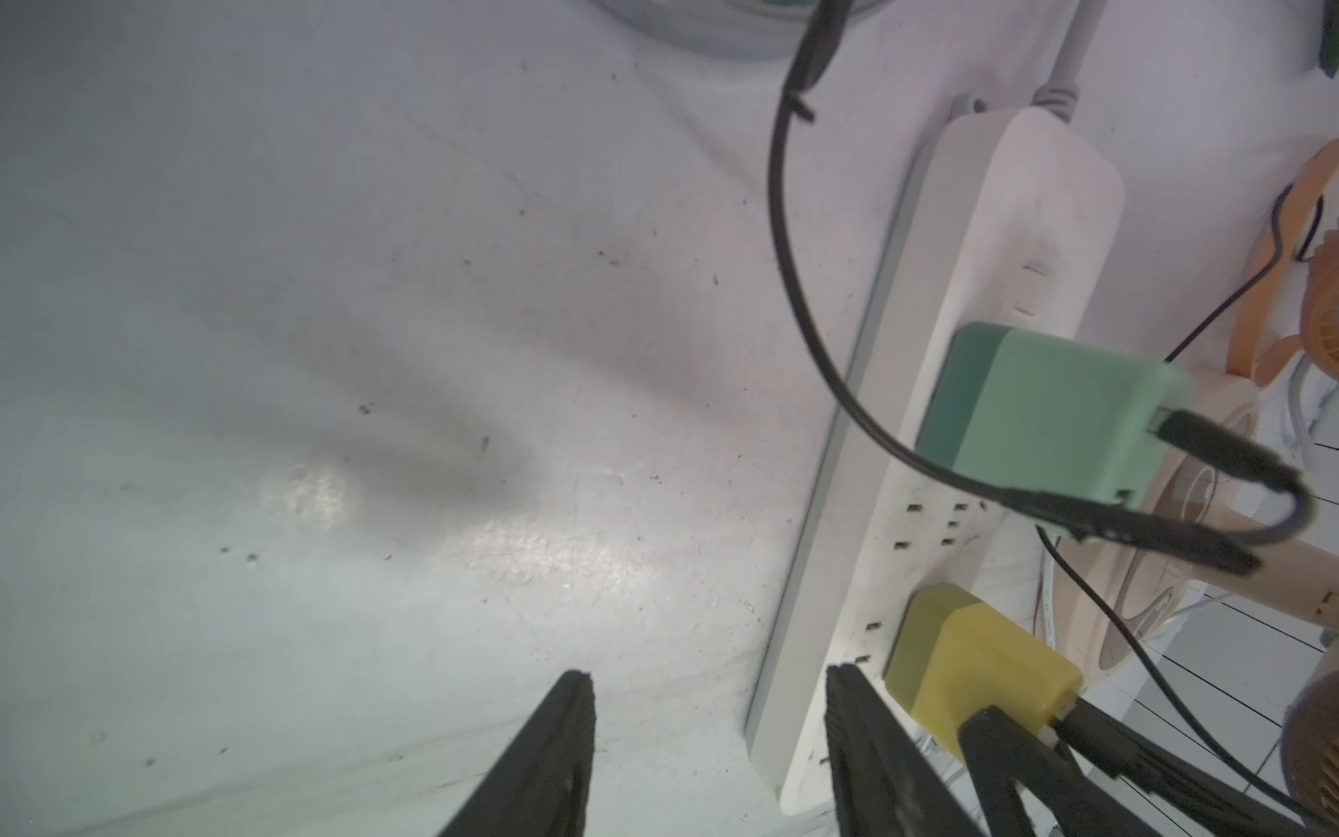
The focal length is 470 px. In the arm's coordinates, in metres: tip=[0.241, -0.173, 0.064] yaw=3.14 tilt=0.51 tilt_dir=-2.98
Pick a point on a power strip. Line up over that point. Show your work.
Power strip: at (1012, 216)
Going straight down, the gripper lands at: (599, 547)
Gap right in the image ≈ 0.117 m
Gap up in the image ≈ 0.081 m
Image right, in the arm's axes = (cos(yaw), sin(yaw)) = (cos(3.14), sin(3.14)) = (-1.000, 0.002)
Image up, in the arm's axes = (-sin(yaw), cos(yaw)) = (-0.002, -1.000)
Move = gap right * image right + gap up * image up = 0.117 * (-1.000, 0.002) + 0.081 * (-0.002, -1.000) = (-0.117, -0.081) m
Goal = tip + move = (0.241, -0.173) + (-0.117, -0.081) = (0.124, -0.254) m
Length of the move = sqrt((-0.117)^2 + (-0.081)^2) = 0.142 m
Lined up before the move (within 0.02 m)? 0.142 >= 0.02, so no
